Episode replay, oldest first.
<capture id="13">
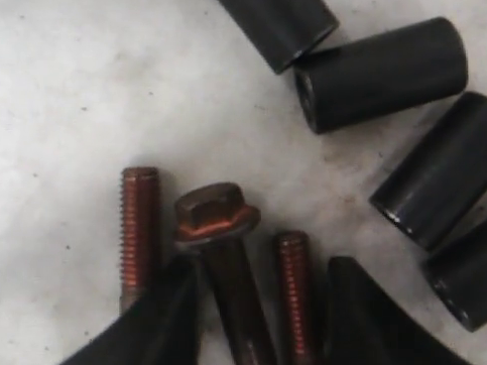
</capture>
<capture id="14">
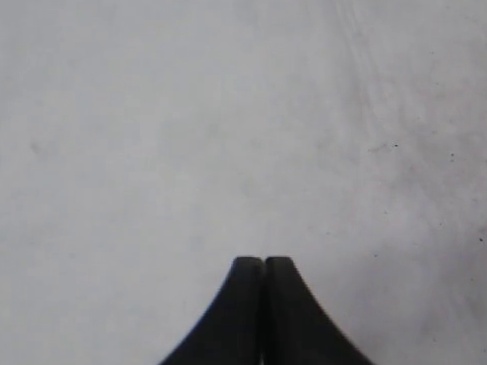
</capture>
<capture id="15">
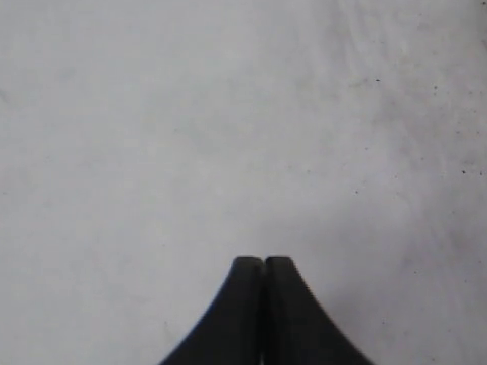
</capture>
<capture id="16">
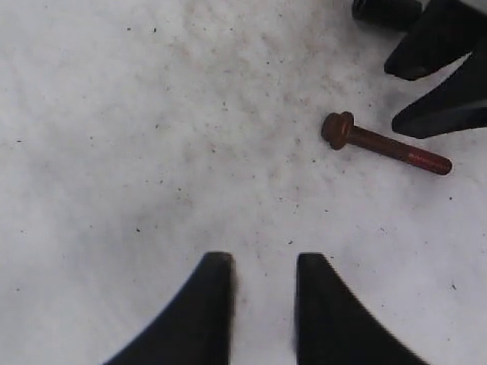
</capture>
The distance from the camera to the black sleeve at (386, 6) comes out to 0.258 m.
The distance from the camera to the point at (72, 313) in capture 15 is 0.264 m.
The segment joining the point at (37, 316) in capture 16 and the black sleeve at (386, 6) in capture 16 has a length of 0.224 m.
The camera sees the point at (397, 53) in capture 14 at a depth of 0.292 m.
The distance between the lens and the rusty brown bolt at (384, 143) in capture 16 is 0.255 m.
